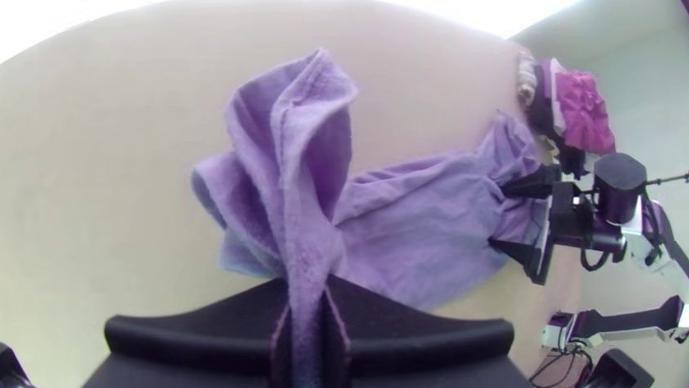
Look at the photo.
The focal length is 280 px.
**the t-shirt near (426, 216) or pixel (441, 99) nearer to camera**
t-shirt near (426, 216)

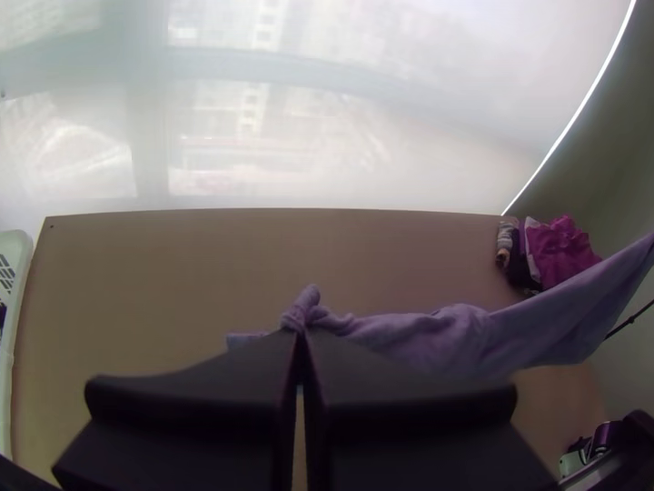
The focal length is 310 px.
**pixel (320, 115) or pixel (243, 323) nearer to camera**
pixel (243, 323)

